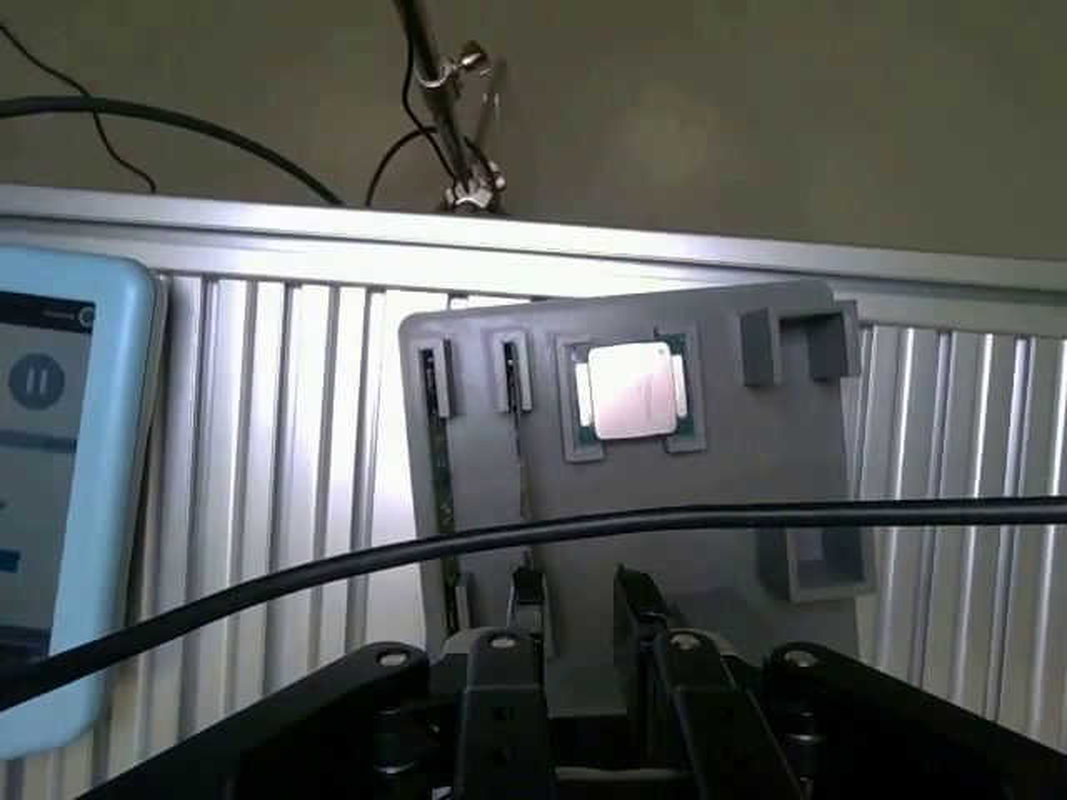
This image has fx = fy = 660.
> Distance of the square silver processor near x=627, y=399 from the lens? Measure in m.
~0.298 m
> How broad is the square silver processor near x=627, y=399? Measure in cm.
~4.8 cm
